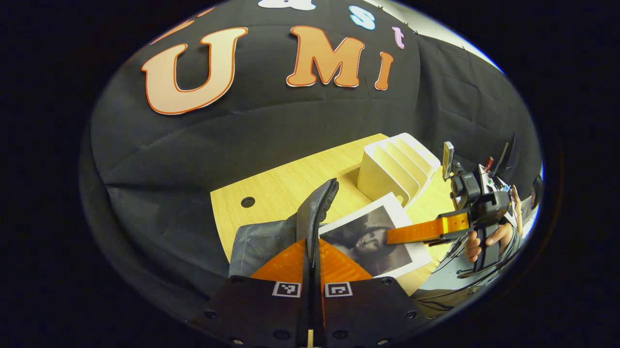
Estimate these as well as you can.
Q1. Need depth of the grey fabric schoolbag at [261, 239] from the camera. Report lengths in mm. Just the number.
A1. 404

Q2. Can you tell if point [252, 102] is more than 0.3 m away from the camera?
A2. yes

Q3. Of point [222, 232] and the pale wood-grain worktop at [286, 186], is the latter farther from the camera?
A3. yes

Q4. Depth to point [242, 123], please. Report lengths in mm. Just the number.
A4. 480

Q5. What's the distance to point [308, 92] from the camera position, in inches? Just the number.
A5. 20

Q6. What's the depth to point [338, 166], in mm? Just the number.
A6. 746

